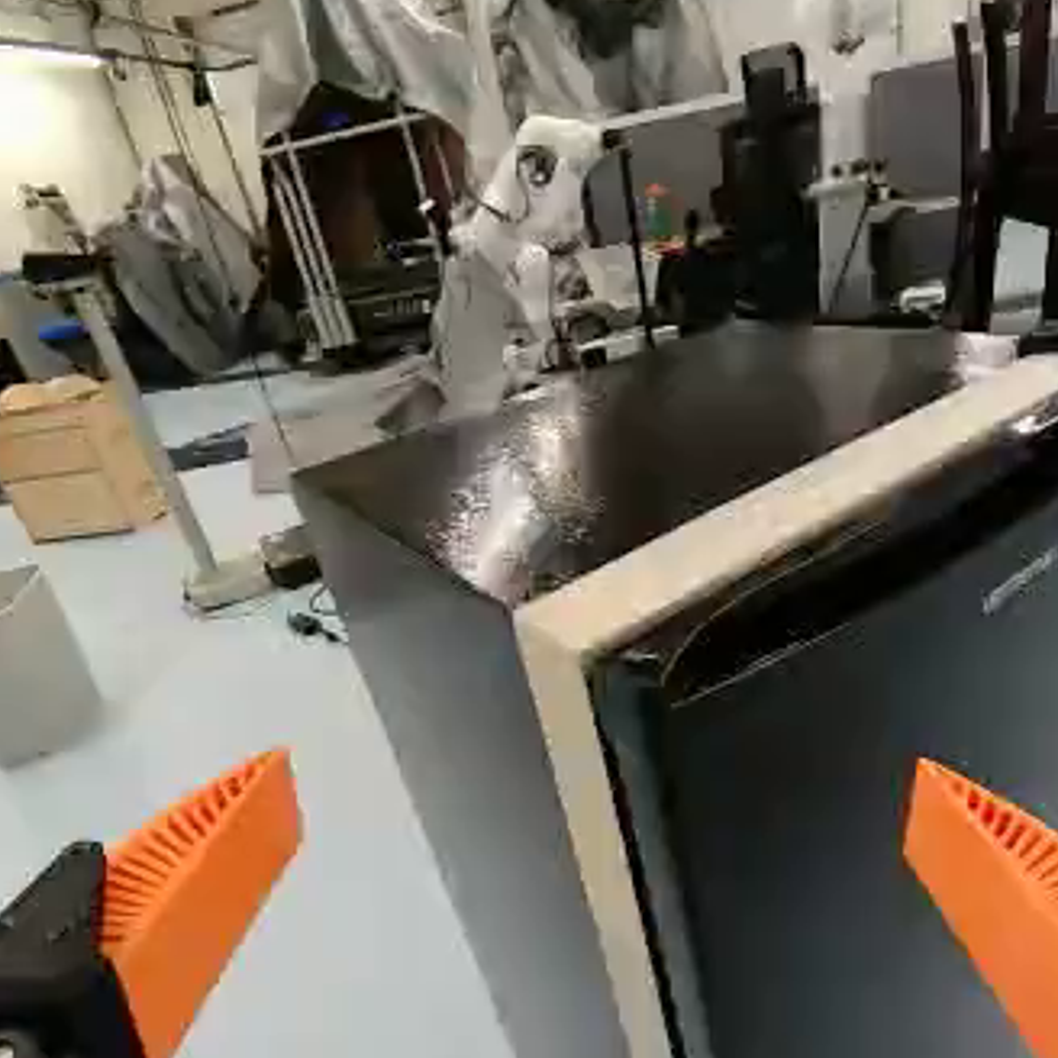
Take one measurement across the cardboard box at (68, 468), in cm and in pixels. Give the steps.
Actual size ≈ 64.1 cm
Edge pixels: (26, 384), (101, 534)
Apparent size = sqrt((101 - 26)^2 + (534 - 384)^2) = 168 px
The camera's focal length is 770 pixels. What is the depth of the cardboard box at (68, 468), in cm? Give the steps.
Depth = focal length * actual size / apparent size = 770 * 64.1 / 168 = 293.8 cm
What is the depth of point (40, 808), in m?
1.603
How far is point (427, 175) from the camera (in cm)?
479.0
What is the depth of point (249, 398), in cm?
547.8
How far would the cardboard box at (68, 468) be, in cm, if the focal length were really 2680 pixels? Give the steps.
Depth = focal length * actual size / apparent size = 2680 * 64.1 / 168 = 1022.5 cm
